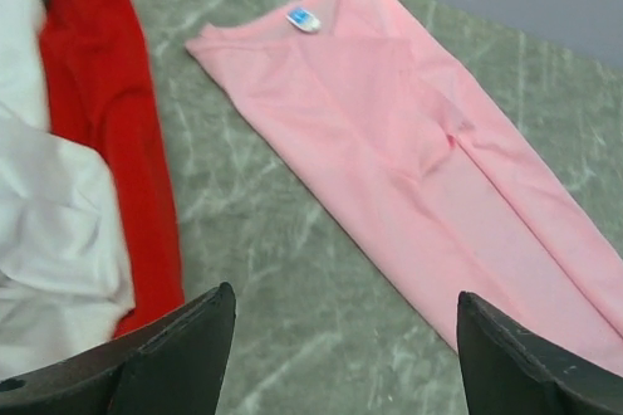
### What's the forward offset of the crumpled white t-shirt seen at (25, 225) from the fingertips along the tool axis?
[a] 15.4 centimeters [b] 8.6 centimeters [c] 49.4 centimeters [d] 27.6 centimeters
b

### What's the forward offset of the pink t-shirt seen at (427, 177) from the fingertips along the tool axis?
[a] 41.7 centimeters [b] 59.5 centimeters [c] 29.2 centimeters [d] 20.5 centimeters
c

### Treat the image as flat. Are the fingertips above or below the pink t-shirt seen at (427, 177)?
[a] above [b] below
b

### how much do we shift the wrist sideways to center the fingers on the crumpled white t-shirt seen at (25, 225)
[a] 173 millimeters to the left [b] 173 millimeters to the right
a

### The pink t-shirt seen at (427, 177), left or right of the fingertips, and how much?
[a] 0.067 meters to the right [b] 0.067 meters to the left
a

